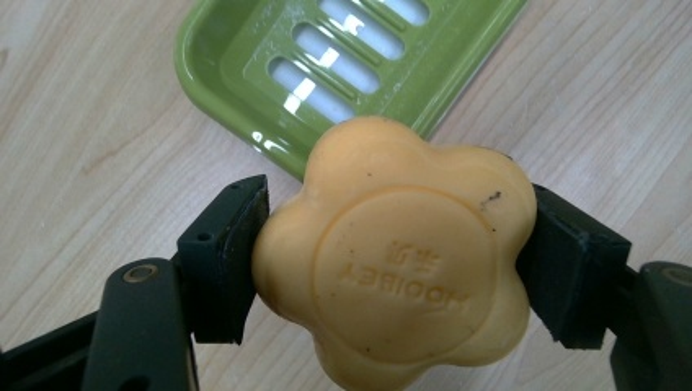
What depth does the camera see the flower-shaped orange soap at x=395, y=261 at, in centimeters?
6.1 cm
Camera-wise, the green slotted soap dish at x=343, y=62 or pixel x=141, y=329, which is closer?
pixel x=141, y=329
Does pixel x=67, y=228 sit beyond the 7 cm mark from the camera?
yep
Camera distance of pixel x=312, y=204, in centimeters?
6.3 cm
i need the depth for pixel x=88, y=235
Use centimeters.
16.4 cm
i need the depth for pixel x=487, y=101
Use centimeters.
15.7 cm
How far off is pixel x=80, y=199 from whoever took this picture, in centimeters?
16.3 cm
